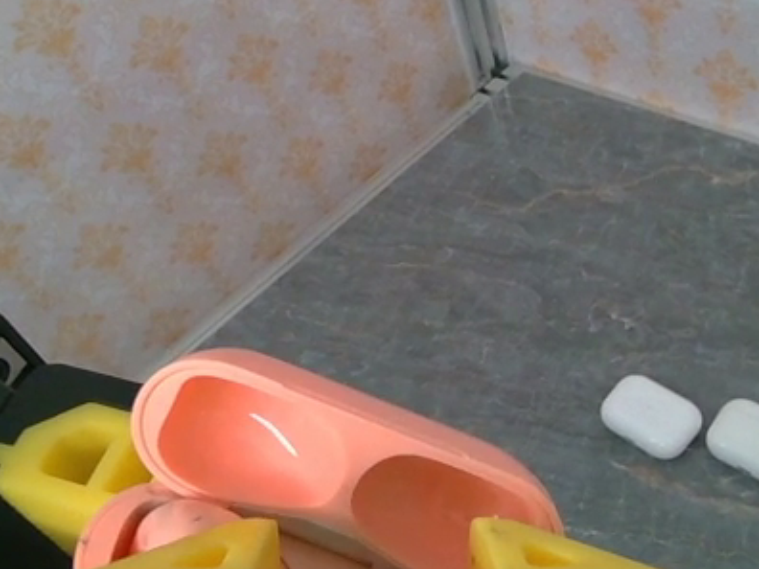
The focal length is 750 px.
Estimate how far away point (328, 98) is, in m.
0.784
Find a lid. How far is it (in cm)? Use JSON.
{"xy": [238, 428], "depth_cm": 10.5}
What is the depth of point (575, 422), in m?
0.523
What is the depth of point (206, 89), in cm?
69.3
